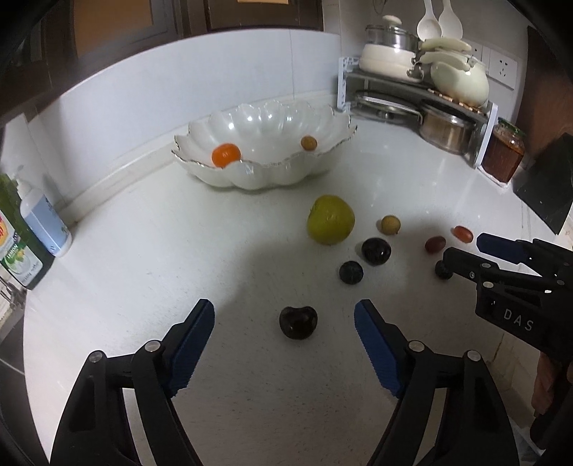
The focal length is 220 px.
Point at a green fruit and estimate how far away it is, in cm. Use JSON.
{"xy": [330, 219], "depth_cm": 19.4}
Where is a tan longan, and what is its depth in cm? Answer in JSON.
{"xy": [389, 225], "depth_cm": 21.5}
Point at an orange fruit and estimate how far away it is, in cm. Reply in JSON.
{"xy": [226, 155], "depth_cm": 30.0}
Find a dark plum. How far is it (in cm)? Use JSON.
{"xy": [298, 322], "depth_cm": 15.1}
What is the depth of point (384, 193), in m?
0.27
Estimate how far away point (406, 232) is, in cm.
22.7
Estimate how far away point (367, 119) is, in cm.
48.8
